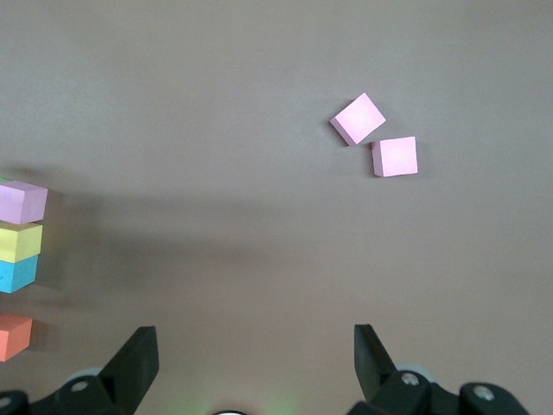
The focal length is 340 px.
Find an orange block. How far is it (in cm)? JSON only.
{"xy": [14, 326], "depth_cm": 64.1}
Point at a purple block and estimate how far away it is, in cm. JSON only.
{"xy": [22, 199], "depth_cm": 58.0}
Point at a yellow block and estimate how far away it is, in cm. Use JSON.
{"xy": [20, 239], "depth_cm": 60.0}
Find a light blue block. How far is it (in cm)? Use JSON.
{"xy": [15, 276], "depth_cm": 60.9}
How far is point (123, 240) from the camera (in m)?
0.652
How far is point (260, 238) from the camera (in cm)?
64.6
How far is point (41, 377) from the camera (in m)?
0.699
